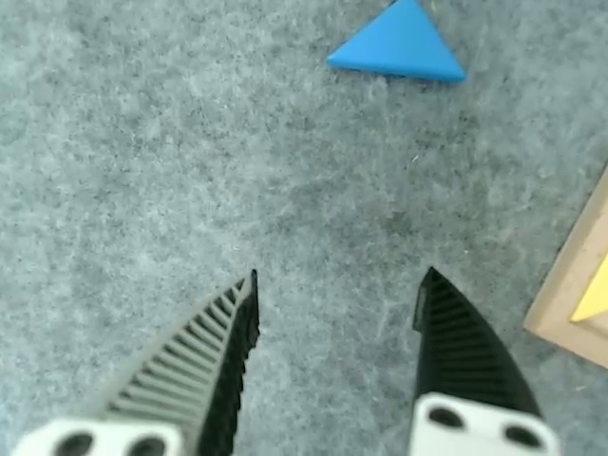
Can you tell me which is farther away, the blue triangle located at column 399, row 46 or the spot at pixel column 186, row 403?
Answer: The blue triangle located at column 399, row 46
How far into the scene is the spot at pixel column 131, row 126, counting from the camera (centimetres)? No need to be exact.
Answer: 15 cm
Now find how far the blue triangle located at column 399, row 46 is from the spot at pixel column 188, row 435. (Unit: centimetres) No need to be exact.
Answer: 12 cm
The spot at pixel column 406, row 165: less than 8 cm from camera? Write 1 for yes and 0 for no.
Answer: 0
